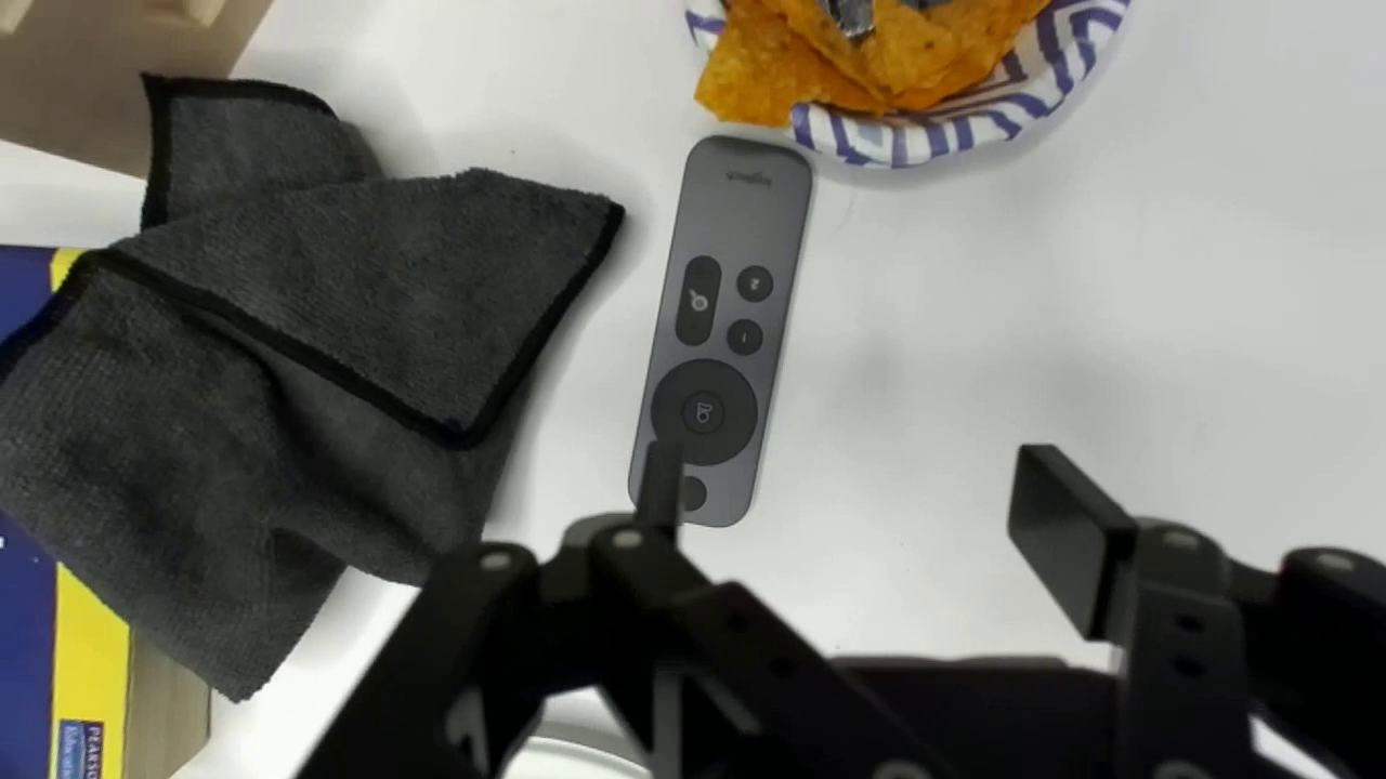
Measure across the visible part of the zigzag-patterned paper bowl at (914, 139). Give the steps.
Real size ≈ 9.7 cm
Endpoints: (825, 154), (1110, 38)
Size in the image = √((1110 - 825)² + (154 - 38)²) = 308 px
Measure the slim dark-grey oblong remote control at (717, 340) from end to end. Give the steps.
Real size ≈ 14.2 cm
Endpoints: (683, 521), (756, 143)
Size in the image = √((756 - 683)² + (521 - 143)²) = 385 px
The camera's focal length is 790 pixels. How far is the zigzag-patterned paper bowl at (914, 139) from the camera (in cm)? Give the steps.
Distance = focal length × real size / size in the image = 790 × 9.7 / 308 = 24.9 cm
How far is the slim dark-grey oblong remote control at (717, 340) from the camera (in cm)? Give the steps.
Distance = focal length × real size / size in the image = 790 × 14.2 / 385 = 29.1 cm
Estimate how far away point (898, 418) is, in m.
0.299
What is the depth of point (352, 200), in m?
0.246
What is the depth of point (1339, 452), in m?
0.298
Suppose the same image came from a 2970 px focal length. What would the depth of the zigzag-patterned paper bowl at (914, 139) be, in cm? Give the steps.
Distance = focal length × real size / size in the image = 2970 × 9.7 / 308 = 93.5 cm
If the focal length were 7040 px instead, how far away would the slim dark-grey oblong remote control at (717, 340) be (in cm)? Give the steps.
Distance = focal length × real size / size in the image = 7040 × 14.2 / 385 = 259.7 cm
